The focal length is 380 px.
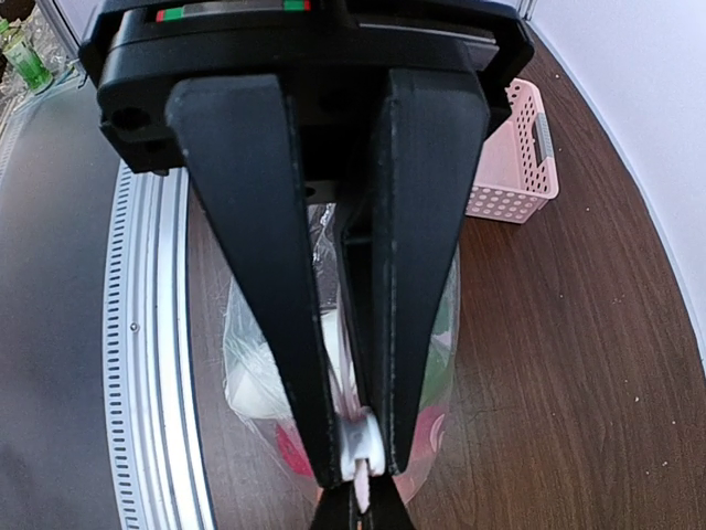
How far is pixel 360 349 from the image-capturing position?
0.081 meters

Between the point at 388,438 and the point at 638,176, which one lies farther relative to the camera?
the point at 638,176

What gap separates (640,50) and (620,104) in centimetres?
11.2

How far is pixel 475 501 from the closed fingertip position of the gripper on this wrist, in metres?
0.349

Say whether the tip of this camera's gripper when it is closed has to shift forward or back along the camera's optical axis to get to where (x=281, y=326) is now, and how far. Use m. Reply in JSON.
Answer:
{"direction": "back", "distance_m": 0.034}

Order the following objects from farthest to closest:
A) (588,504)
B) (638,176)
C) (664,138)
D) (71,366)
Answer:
(638,176) > (664,138) > (71,366) > (588,504)

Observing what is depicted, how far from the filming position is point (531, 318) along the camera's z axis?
0.421 m

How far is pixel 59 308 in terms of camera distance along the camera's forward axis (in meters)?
0.413

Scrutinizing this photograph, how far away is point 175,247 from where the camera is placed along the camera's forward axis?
0.452 metres

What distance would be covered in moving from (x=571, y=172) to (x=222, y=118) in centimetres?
58.6

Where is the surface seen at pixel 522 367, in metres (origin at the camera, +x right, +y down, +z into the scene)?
(0.191, 0.122, 0.398)

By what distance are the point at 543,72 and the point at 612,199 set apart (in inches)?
11.52

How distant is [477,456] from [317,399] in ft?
1.243

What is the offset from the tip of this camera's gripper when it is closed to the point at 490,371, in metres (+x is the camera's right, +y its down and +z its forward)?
(0.148, 0.069, 0.305)

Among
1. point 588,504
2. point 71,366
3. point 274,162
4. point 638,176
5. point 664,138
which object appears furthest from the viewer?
point 638,176

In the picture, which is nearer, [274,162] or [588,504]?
[274,162]

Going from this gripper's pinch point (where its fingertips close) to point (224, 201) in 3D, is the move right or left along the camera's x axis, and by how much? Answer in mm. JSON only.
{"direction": "left", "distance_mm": 22}

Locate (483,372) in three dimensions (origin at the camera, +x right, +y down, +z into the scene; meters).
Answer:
(0.142, 0.125, 0.397)

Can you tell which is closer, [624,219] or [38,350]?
[38,350]

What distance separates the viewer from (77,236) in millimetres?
456

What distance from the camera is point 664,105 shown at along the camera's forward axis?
0.423 metres

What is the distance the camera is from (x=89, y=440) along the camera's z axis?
0.351 meters

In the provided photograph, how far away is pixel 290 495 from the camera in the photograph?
1.133ft

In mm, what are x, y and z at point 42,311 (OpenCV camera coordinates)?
(-464, 72, 410)

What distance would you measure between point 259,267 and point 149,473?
442 millimetres

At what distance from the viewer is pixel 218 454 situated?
35.9cm

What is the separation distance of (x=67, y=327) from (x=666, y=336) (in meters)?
0.847
